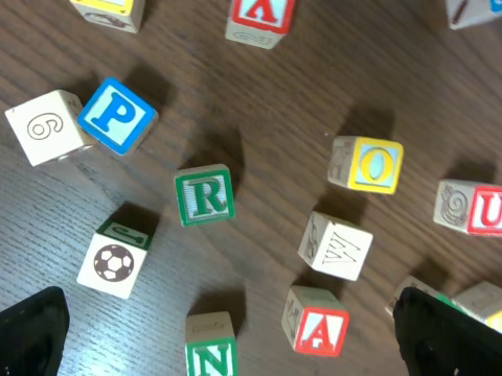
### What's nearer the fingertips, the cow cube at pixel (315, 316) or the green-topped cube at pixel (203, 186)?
green-topped cube

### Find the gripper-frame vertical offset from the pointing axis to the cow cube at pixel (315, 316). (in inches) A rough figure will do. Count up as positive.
-3

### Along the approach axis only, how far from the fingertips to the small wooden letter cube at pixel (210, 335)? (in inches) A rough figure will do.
3

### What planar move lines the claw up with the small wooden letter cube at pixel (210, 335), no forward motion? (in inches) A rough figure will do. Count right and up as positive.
0, -4

